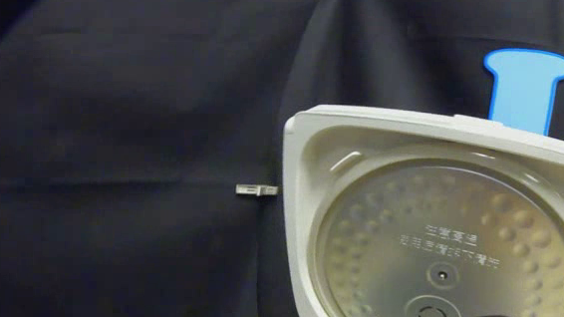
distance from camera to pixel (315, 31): 37.6 inches
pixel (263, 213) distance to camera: 38.5 inches
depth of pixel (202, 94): 33.7 inches
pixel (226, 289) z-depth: 36.3 inches
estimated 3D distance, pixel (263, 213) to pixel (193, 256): 10.3 inches
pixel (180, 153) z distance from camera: 33.2 inches
